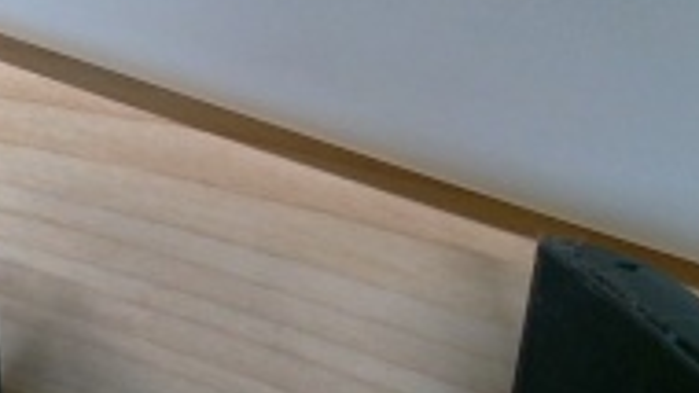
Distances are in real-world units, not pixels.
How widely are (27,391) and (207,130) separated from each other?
0.162 ft

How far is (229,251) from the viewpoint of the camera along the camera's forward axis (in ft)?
0.374

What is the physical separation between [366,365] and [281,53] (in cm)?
4.3

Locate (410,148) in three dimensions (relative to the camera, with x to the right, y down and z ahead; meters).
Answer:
(0.008, -0.006, 0.112)

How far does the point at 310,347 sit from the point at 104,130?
0.047m

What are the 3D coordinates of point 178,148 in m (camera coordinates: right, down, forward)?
(-0.027, -0.007, 0.122)

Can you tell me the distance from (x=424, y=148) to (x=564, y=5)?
0.024 metres

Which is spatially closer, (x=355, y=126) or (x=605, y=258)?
(x=605, y=258)

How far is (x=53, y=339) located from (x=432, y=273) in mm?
54

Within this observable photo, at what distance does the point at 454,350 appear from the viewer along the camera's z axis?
4.41 inches

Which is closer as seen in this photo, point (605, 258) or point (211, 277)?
point (605, 258)

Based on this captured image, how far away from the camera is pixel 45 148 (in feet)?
0.388

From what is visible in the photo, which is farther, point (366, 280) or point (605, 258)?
point (366, 280)

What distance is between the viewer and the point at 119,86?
127 mm

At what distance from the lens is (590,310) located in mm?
84

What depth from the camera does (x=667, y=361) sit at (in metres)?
0.074

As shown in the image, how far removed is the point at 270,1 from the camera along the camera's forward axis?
10.5 centimetres

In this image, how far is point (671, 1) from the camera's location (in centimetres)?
10.1

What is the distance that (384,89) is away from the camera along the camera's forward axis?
0.356 ft

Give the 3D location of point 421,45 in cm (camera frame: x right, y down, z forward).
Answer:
(0.8, -1.9, 10.6)
